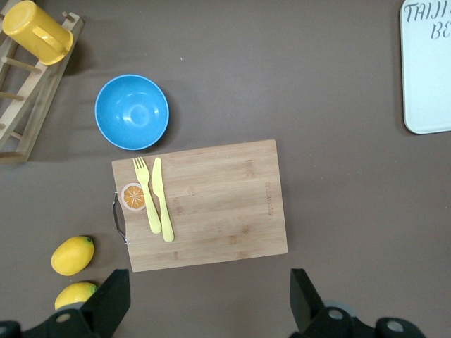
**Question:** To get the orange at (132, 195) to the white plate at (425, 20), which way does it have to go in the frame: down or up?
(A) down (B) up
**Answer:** B

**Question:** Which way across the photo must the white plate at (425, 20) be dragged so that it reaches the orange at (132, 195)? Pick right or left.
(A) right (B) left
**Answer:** B

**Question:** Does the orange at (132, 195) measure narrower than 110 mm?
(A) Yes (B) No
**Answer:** A

